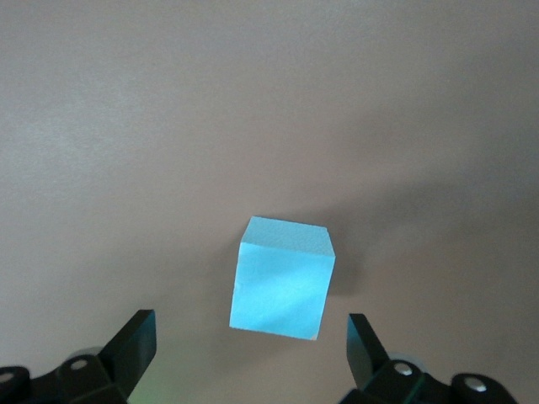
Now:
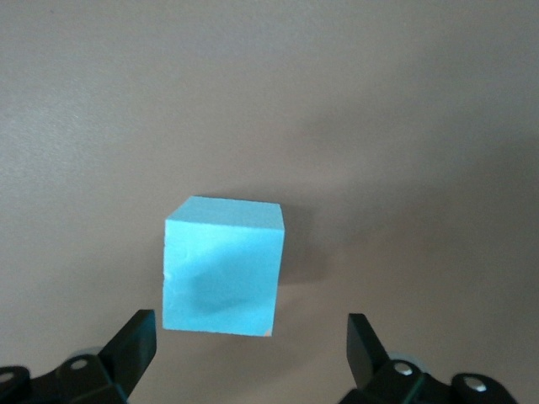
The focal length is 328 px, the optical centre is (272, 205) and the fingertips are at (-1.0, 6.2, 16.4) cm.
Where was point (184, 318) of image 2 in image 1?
[247, 320]
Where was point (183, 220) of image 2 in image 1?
[253, 243]
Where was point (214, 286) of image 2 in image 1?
[273, 297]
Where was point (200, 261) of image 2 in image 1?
[265, 276]
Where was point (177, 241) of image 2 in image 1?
[248, 259]
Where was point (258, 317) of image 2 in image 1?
[307, 324]
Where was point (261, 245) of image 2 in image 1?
[314, 267]
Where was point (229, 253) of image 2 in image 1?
[288, 272]
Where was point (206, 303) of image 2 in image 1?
[266, 310]
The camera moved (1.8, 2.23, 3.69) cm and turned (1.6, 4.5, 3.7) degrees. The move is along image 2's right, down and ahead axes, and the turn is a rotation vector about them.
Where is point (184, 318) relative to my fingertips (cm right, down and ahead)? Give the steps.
In image 1: (247, 320)
Lens distortion: small
With the camera's turn undone = (247, 320) rotated by (-1.6, -4.5, -3.7) degrees = (228, 334)
Parallax in x = 228 - 184 = 44 px
Pixels from centre = 228 - 272 = -44 px
Depth = (focal length × move right - pixels from centre × move ahead) / parallax = (328 × 1.8 - (-44) × 3.69) / 44 = (590.4 - (-162.36)) / 44 = 752.76 / 44 = 17.1 cm
Right of the camera = (x - centre x) × depth / focal length = (184 - 272) × 17.1 / 328 = -4.6 cm
Down from the camera = (y - centre y) × depth / focal length = (318 - 205) × 17.1 / 328 = 5.9 cm
From the fingertips = (right, down, depth) - fingertips = (-4.6, 5.9, 17.1) - (-1.0, 6.2, 16.4) = (-3.6, -0.3, 0.7) cm
Between the fingers? maybe
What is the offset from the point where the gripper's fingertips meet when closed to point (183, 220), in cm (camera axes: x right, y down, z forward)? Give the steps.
In image 1: (253, 243)
Lens distortion: small
With the camera's turn undone = (253, 243) rotated by (-1.6, -4.5, -3.7) degrees = (230, 255)
Parallax in x = 230 - 183 = 47 px
Pixels from centre = 230 - 272 = -42 px
Depth = (focal length × move right - pixels from centre × move ahead) / parallax = (328 × 1.8 - (-42) × 3.69) / 47 = (590.4 - (-154.98)) / 47 = 745.38 / 47 = 15.9 cm
Right of the camera = (x - centre x) × depth / focal length = (183 - 272) × 15.9 / 328 = -4.3 cm
Down from the camera = (y - centre y) × depth / focal length = (220 - 205) × 15.9 / 328 = 0.7 cm
From the fingertips = (right, down, depth) - fingertips = (-4.3, 0.7, 15.9) - (-1.0, 6.2, 16.4) = (-3.3, -5.5, -0.5) cm
Between the fingers? no
